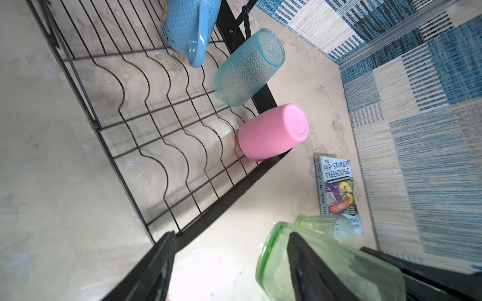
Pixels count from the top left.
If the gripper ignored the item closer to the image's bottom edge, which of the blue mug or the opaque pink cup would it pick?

the blue mug

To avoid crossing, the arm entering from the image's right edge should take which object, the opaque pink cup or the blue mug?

the opaque pink cup

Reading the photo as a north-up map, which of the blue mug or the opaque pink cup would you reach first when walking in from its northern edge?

the blue mug

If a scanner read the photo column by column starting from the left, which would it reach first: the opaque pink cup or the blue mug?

the blue mug

